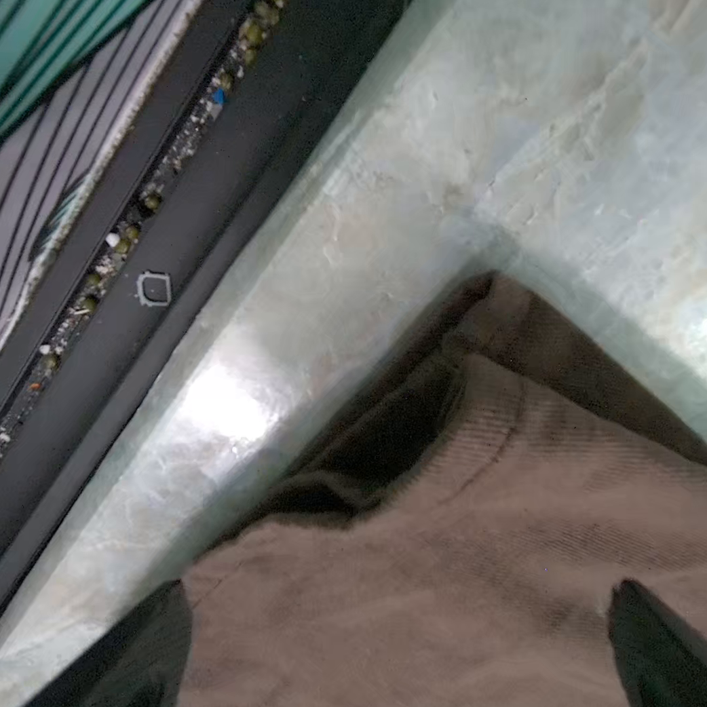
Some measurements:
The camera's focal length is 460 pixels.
The vertical component of the brown cloth at (402, 604)'s offset from the gripper axis, in the wrist image, is 2.4 inches down.
The forward distance from the fingertips along the tool axis to the brown cloth at (402, 604) is 1.7 inches.
